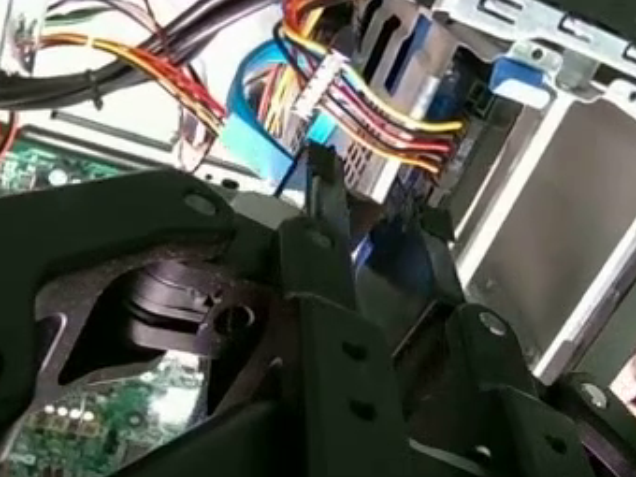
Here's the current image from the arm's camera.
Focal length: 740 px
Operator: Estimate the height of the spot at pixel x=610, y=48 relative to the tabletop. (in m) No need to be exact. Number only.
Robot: 0.17
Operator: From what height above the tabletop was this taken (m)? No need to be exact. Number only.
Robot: 0.35
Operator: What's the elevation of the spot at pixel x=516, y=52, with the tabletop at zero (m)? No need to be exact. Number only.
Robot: 0.15
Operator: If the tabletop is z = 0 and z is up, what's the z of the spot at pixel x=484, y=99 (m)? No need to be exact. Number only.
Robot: 0.15
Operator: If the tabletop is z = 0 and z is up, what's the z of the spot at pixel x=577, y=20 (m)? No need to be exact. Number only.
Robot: 0.17
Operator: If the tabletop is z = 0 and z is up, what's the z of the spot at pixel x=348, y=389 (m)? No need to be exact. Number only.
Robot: 0.29
